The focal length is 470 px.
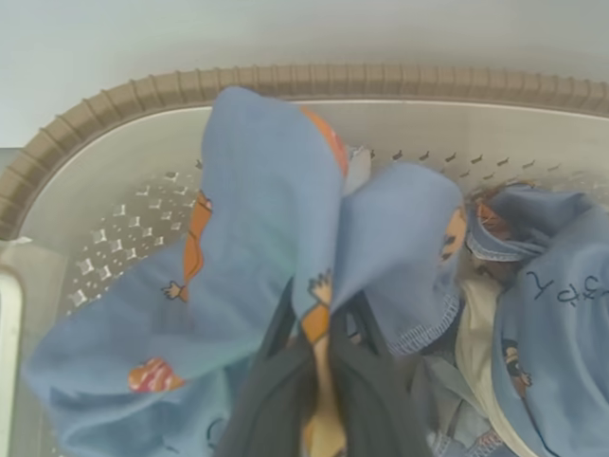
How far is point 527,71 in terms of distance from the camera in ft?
0.558

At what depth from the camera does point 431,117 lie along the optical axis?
0.596 feet

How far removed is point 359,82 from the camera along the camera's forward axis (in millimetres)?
167

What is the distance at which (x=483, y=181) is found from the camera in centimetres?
21.9

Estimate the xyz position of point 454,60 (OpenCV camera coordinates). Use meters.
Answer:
(0.053, -0.059, 0.160)

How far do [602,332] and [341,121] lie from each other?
5.15 inches

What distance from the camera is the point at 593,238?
0.198 meters

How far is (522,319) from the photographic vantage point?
7.87 inches

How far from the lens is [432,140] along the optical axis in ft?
0.633

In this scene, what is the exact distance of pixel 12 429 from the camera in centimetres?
15.0

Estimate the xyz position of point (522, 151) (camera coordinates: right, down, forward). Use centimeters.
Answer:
(9.3, -3.3, 19.4)

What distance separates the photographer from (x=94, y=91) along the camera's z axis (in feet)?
0.562

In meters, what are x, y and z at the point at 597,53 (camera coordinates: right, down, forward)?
(0.105, -0.063, 0.158)
